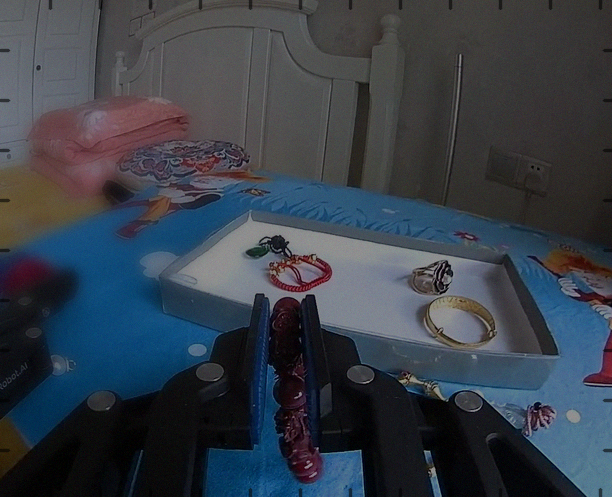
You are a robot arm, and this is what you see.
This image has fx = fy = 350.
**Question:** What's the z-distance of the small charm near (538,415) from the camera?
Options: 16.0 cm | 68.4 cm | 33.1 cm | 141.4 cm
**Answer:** 16.0 cm

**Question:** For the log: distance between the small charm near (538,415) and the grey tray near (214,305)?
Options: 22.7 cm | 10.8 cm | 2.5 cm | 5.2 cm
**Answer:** 22.7 cm

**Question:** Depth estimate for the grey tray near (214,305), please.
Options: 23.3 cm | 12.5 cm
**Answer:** 23.3 cm

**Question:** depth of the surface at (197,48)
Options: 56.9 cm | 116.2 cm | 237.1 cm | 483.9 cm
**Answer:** 116.2 cm

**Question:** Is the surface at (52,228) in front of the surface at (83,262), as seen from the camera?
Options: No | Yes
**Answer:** No

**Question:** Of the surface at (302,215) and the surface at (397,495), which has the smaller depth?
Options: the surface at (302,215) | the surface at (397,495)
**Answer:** the surface at (397,495)

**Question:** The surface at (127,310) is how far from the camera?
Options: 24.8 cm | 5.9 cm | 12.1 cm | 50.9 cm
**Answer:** 24.8 cm

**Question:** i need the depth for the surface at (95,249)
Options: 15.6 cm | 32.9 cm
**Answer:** 32.9 cm

